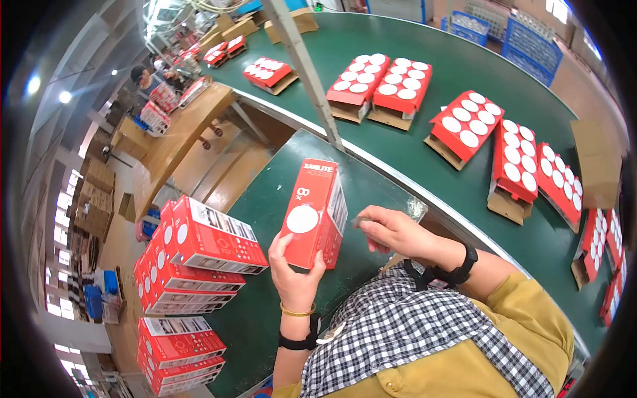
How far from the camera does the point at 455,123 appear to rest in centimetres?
57.8

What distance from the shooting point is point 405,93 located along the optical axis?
671 mm

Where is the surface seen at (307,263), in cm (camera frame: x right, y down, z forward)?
(-2.7, 9.7, 29.7)

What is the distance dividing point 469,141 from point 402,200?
0.325 metres

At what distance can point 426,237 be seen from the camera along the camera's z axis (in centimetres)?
27.3

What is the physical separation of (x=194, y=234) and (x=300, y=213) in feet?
0.921

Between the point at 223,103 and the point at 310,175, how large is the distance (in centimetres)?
123.2

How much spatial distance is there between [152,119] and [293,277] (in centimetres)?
183.4

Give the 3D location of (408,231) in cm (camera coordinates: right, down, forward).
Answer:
(12.2, 4.6, 27.9)

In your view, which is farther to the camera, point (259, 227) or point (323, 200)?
point (259, 227)

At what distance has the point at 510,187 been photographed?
1.493 feet

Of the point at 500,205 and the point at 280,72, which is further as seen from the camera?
the point at 280,72

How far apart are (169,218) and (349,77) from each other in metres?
0.868

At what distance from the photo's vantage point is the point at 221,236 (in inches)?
19.69

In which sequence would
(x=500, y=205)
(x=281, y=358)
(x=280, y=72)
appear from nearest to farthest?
(x=281, y=358) → (x=500, y=205) → (x=280, y=72)

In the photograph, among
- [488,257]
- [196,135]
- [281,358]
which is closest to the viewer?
[488,257]

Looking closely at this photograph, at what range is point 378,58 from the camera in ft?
2.499

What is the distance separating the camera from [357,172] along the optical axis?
69.1cm

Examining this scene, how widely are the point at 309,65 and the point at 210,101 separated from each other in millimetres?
1237

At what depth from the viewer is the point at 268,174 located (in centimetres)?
77.4

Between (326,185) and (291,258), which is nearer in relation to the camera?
(291,258)

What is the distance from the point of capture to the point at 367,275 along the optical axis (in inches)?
21.82

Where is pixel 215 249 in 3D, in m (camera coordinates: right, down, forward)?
(-0.273, 0.123, 0.440)
